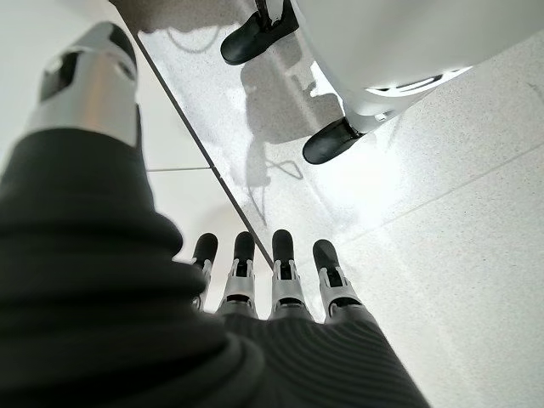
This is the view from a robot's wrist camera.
The pale speckled floor at (442, 255) is how far from the spot at (523, 198)? (in centimeters) Leave out the unit.
16.1
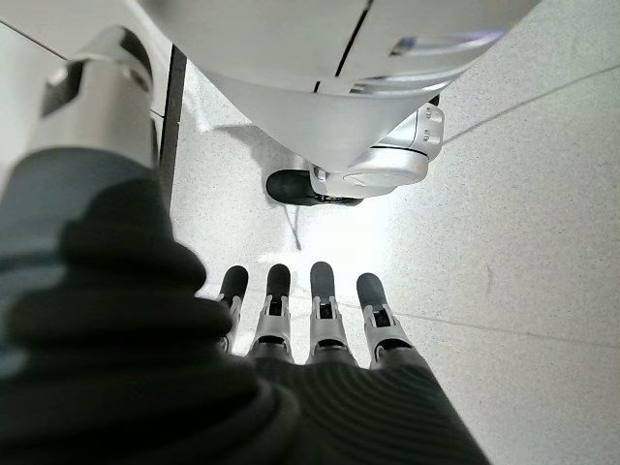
The speckled pale floor at (523, 195) is how far from the spot at (452, 309)? (in centimeters) Leave out the unit.
26.4
